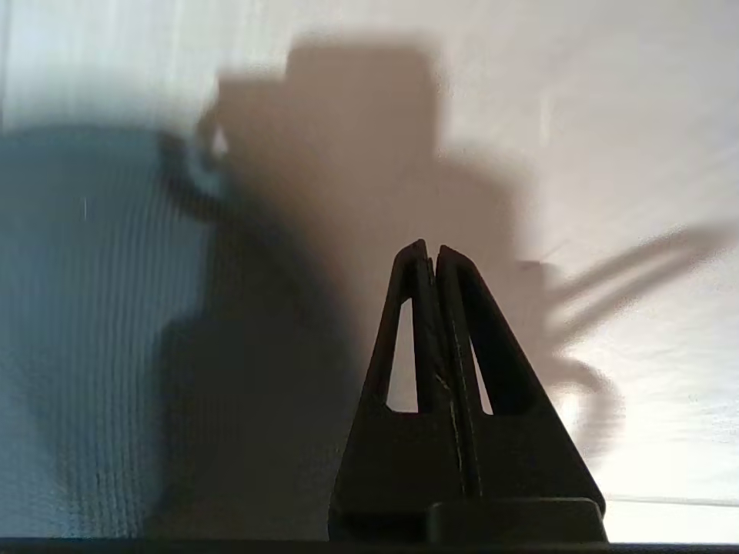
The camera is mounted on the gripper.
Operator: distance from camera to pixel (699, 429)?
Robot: Approximately 188 millimetres
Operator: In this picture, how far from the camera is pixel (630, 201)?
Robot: Approximately 171 millimetres
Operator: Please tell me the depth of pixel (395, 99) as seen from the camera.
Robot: Approximately 156 millimetres
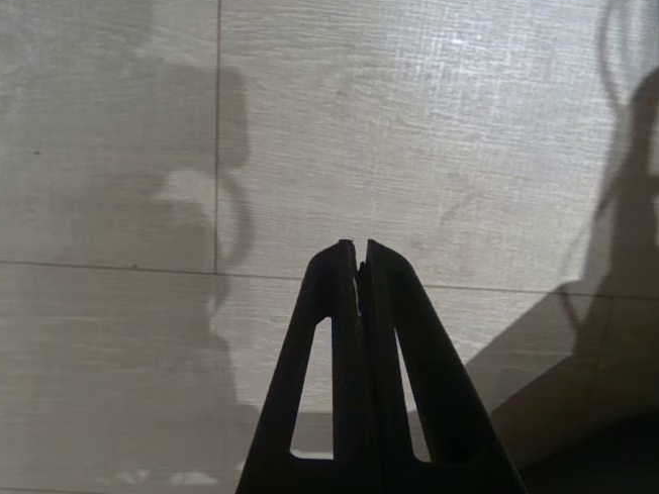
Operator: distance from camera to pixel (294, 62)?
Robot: Approximately 413 millimetres
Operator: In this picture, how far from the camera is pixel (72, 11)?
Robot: Approximately 399 millimetres
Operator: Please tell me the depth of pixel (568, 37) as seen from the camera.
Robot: Approximately 415 millimetres
